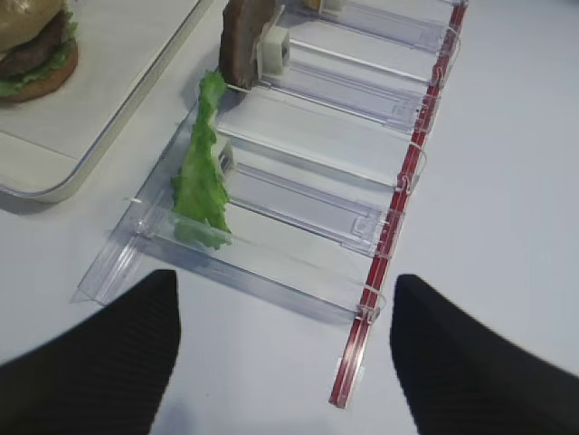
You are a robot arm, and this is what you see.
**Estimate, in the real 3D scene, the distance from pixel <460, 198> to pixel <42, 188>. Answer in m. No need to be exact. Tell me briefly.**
Estimated: 0.32 m.

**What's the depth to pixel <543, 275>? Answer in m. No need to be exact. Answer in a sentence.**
Pixel <543, 275> sits about 0.32 m away.

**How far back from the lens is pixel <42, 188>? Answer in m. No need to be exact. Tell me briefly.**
0.33 m or so.

